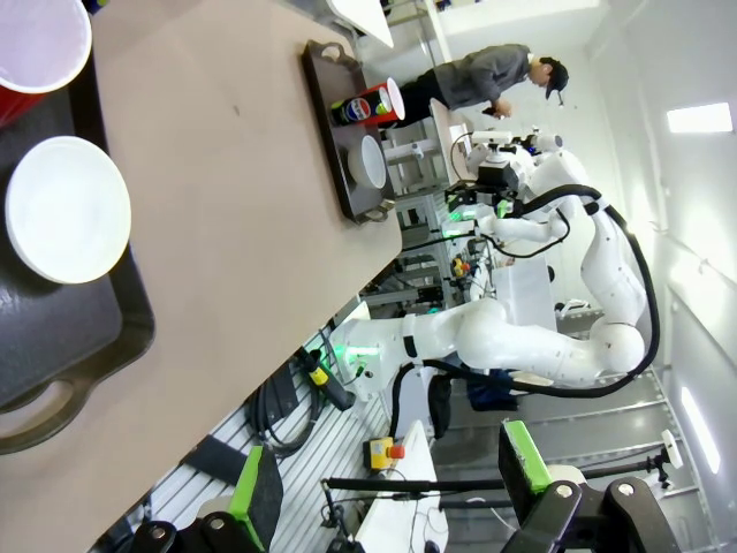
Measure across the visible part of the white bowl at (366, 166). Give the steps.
True size ≈ 10.5 cm
Edge pixels: (360, 142), (373, 188)
Size in the image = √((373 - 360)² + (188 - 142)²) = 48 px
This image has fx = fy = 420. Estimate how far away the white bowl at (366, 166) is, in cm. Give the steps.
Depth = focal length · true size / size in the image = 420 · 10.5 / 48 = 91.9 cm
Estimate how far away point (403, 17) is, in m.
3.21
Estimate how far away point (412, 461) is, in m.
1.16
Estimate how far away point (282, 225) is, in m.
0.61
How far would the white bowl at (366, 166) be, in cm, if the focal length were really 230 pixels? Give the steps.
Depth = focal length · true size / size in the image = 230 · 10.5 / 48 = 50.3 cm
